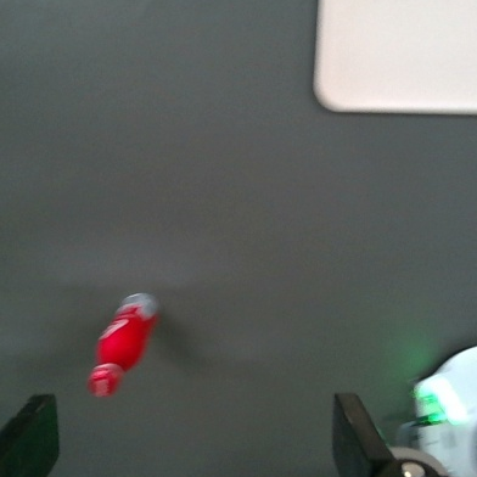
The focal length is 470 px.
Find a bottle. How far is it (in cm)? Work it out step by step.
Pixel: (124, 344)
Edges: (103, 332), (140, 357)
Span in pixels = √((140 − 103)² + (357 − 332)²) = 45 px
Physical span ≈ 5.3 cm
Depth = focal length × physical span ÷ span in pixels = 470 × 5.3 ÷ 45 = 55.4 cm
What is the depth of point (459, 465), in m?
0.641
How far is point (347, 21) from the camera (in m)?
0.553
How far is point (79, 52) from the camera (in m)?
0.574
